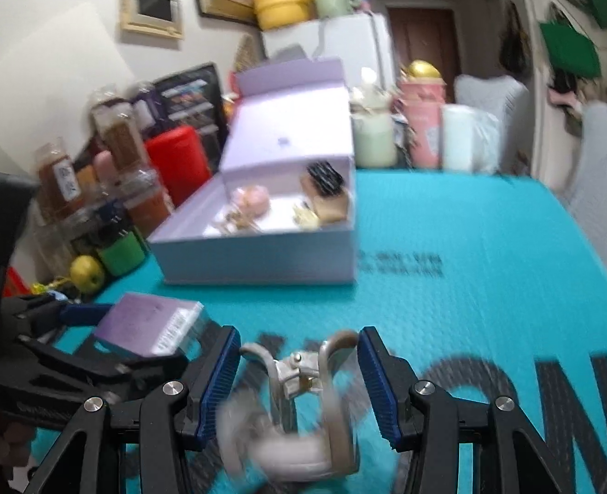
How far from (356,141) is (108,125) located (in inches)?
16.69

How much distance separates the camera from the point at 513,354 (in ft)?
0.516

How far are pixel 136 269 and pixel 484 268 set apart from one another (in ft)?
1.409

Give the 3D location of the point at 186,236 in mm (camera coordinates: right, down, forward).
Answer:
(-156, -15, 356)

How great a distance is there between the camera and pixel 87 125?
14.15 inches

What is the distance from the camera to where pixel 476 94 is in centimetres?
67.4

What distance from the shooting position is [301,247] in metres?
0.252

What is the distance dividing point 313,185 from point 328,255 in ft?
0.485

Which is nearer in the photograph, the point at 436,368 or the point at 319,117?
the point at 436,368

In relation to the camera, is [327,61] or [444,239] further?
[327,61]

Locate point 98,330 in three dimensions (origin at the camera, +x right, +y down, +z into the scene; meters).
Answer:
(-0.157, 0.062, 0.169)

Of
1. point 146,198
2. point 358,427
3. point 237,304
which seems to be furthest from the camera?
point 146,198

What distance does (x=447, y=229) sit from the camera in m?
0.305

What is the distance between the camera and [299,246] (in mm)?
252

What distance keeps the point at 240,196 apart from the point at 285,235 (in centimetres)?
18.0

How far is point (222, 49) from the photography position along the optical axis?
82.7cm

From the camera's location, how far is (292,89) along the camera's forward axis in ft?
1.723

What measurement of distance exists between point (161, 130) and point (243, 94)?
210mm

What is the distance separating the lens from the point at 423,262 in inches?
10.48

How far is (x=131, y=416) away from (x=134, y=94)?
53.4cm

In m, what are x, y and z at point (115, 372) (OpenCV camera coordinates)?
(-0.085, 0.056, 0.098)

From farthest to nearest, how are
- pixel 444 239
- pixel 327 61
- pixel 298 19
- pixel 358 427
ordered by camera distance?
pixel 298 19, pixel 327 61, pixel 444 239, pixel 358 427

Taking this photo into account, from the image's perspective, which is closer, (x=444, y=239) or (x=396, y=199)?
(x=444, y=239)
